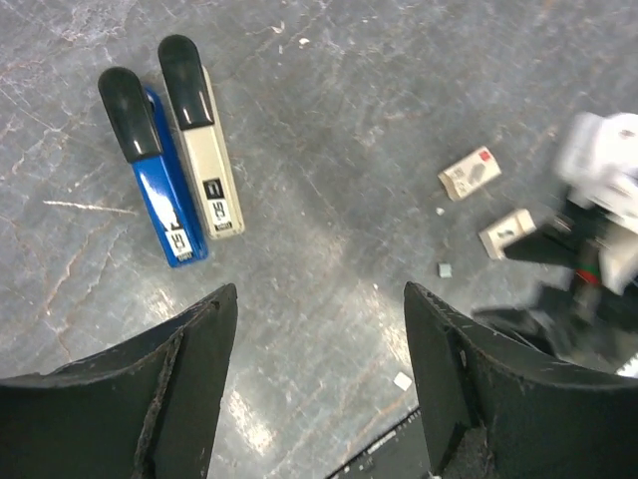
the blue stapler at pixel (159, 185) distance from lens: 28.3 cm
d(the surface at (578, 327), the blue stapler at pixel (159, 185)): 28.1 cm
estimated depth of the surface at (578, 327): 20.7 cm
